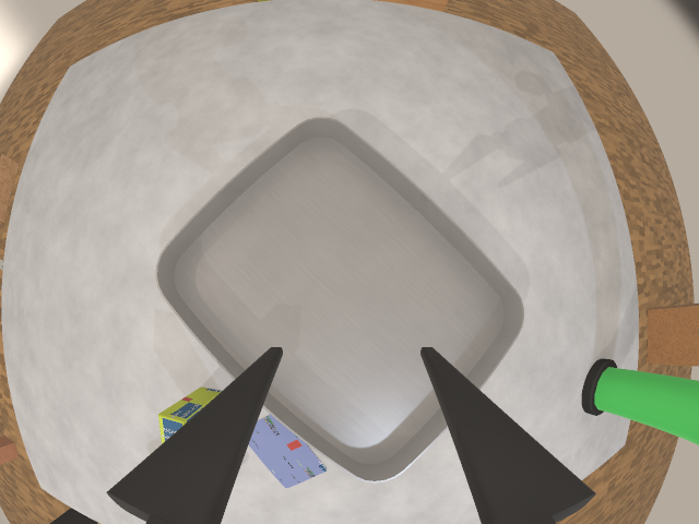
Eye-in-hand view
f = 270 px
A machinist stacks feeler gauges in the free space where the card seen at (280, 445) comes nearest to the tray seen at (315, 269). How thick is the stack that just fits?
0.4cm
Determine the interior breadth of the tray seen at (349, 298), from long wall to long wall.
23.5cm
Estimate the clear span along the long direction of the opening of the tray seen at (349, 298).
30.3cm
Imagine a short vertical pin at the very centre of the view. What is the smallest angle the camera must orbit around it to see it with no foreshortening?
79°
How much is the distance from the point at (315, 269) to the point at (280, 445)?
18.5cm
